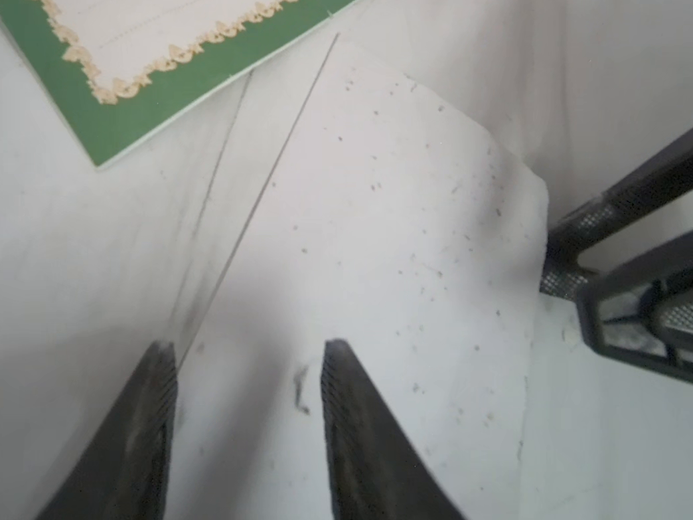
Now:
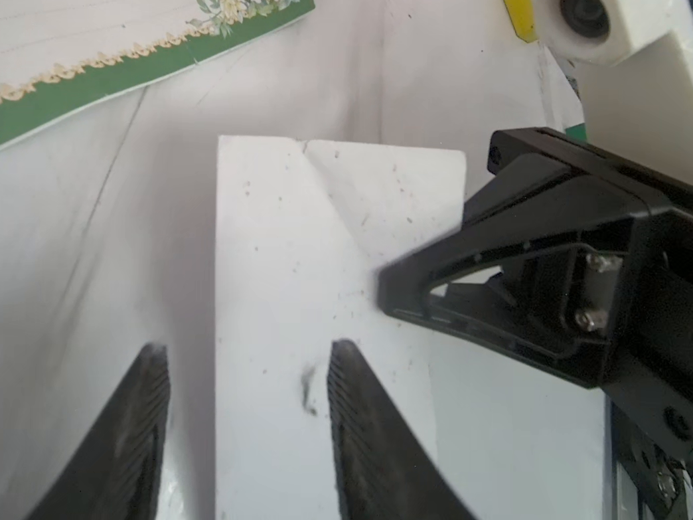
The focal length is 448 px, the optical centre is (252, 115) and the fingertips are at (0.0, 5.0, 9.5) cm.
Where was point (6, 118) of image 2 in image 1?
[123, 120]
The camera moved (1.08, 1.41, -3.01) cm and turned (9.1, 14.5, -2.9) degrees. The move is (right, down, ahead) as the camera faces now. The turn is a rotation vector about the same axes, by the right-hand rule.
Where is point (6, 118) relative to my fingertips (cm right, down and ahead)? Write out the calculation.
In image 1: (123, 120)
Lens distortion: small
Corrected for the turn = (123, 120) rotated by (-9.1, -14.5, 2.9) degrees = (-18, 186)
Shift in y = 186 - 118 = 68 px
Pixels from centre = 186 - 115 = 71 px
Depth = (focal length · move down - pixels from centre · move ahead) / shift = (448 · 1.41 - 71 · (-3.01)) / 68 = (631.68 - (-213.71)) / 68 = 845.39 / 68 = 12.4 cm
Right of the camera = (x - centre x) · depth / focal length = (6 - 252) · 12.4 / 448 = -6.8 cm
Down from the camera = (y - centre y) · depth / focal length = (118 - 115) · 12.4 / 448 = 0.1 cm
From the fingertips = (right, down, depth) - fingertips = (-6.8, 0.1, 12.4) - (0.0, 5.0, 9.5) = (-6.8, -4.9, 2.9) cm
Between the fingers? no
